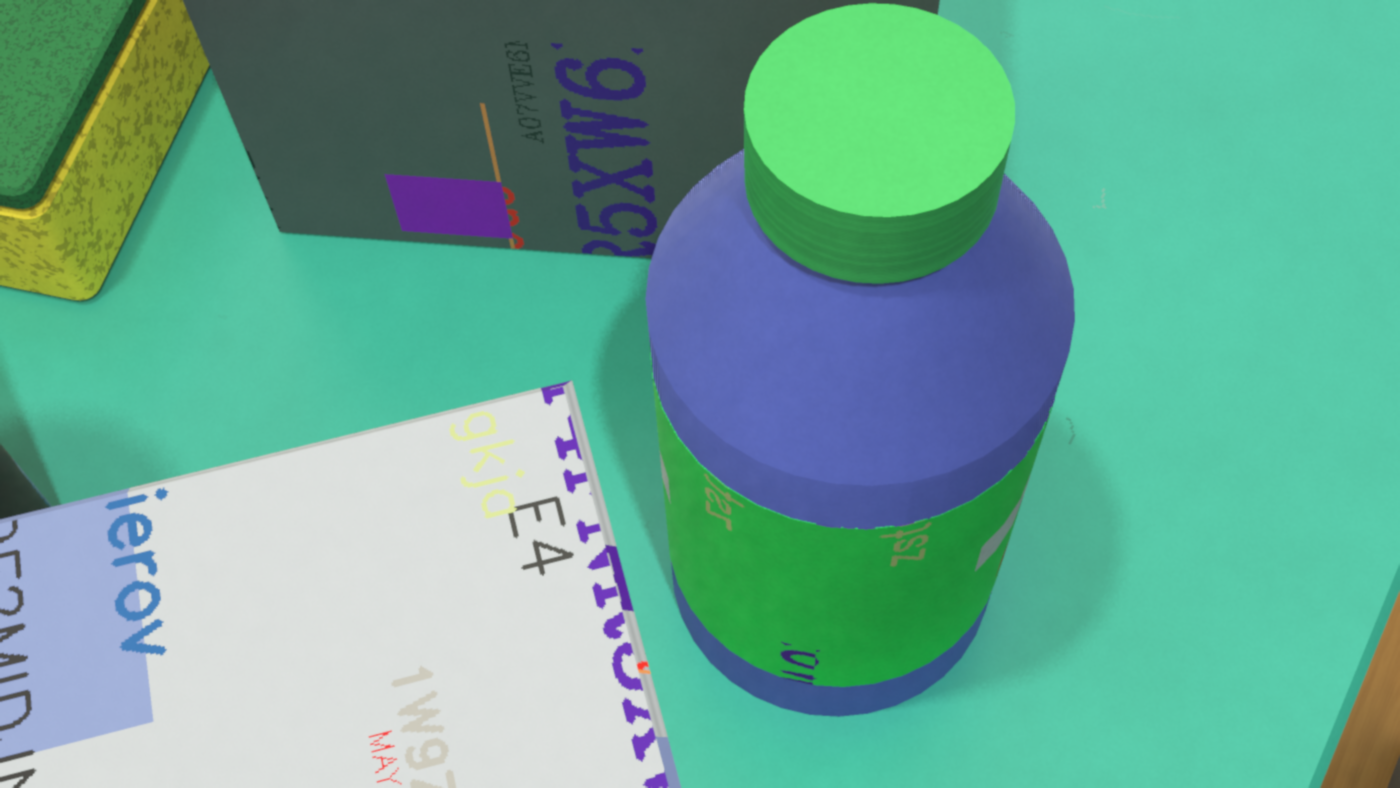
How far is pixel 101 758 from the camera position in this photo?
11.2 centimetres

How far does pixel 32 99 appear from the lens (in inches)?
12.05

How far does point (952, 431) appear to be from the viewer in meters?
0.206

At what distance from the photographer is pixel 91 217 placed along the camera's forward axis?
0.319 m

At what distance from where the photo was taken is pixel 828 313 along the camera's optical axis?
197 millimetres

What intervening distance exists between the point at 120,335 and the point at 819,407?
17.5 centimetres

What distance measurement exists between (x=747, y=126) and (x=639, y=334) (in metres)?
0.137

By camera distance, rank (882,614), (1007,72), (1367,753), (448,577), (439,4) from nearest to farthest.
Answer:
(448,577) < (882,614) < (439,4) < (1007,72) < (1367,753)

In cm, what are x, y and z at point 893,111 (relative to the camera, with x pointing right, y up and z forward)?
(2.1, 3.1, 18.8)

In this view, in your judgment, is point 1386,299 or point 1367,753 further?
point 1367,753

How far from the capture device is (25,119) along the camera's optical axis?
0.997ft

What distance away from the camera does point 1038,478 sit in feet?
1.001

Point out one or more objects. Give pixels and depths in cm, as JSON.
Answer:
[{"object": "bottle", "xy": [854, 363], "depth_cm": 20.0}]

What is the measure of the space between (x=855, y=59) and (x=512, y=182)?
131 millimetres

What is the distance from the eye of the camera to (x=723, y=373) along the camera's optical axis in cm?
20.8

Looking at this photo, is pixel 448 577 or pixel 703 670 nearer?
pixel 448 577

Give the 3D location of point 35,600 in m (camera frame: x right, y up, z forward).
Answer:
(-0.046, -0.014, 0.118)

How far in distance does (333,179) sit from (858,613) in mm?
137
